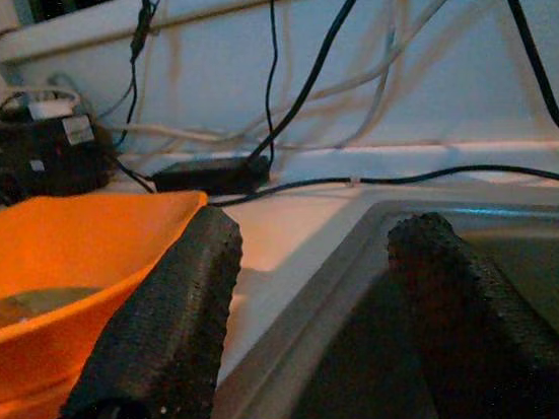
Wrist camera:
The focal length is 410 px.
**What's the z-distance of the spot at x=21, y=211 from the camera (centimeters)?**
~30.2 centimeters

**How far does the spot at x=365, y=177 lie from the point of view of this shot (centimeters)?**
~43.3 centimeters

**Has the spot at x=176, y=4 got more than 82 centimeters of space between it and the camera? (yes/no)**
No

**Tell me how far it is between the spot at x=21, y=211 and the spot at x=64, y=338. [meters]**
~0.181 meters

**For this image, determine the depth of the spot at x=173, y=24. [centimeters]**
~48.9 centimeters

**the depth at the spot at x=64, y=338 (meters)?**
~0.164 meters

